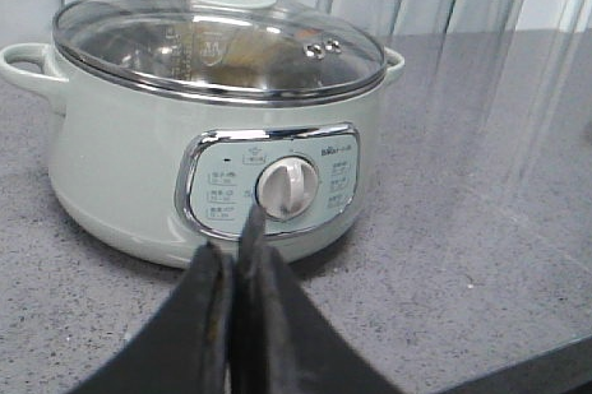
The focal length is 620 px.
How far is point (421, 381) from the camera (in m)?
0.363
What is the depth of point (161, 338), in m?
0.084
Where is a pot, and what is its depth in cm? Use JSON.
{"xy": [207, 98], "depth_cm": 35.4}
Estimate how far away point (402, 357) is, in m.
0.377
